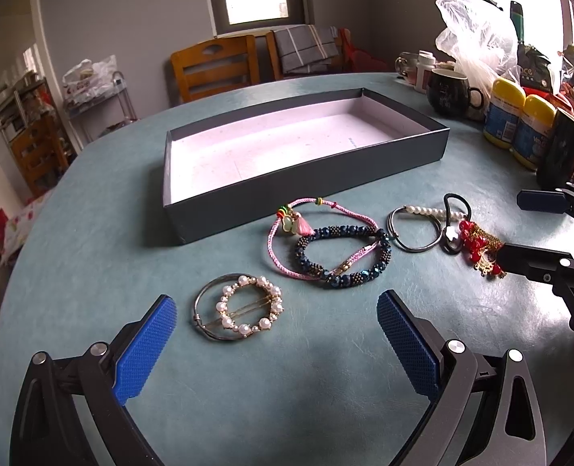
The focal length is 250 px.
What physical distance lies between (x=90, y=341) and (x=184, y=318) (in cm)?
8.5

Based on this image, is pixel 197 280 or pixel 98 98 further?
pixel 98 98

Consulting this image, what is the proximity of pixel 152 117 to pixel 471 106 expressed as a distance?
2.219 ft

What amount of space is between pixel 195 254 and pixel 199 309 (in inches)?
1.95

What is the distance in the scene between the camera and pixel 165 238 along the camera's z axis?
0.648 ft

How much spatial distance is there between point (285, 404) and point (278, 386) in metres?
0.01

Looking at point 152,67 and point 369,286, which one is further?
point 152,67

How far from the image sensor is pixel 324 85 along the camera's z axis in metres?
0.49

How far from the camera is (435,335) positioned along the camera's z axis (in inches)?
2.85

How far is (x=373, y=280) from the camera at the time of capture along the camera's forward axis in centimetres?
15.4

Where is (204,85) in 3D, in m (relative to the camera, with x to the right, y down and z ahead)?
(-0.405, -0.740, 1.036)

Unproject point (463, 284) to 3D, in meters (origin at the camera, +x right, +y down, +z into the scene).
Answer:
(0.125, 0.037, 0.140)

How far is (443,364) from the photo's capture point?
6.0 centimetres

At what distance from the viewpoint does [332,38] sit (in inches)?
36.16

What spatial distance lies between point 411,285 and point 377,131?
9.02 inches

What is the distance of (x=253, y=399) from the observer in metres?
0.11

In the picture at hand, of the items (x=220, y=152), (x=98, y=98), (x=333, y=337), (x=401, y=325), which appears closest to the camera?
(x=401, y=325)

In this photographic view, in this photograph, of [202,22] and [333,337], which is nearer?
[333,337]

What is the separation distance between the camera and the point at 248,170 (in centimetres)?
25.0

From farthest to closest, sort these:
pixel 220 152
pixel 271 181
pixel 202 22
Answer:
1. pixel 202 22
2. pixel 220 152
3. pixel 271 181

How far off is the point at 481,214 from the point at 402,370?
0.17 metres

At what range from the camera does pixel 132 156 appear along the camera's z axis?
0.33 meters

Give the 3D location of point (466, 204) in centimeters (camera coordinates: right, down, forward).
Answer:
(16.7, -2.5, 18.5)
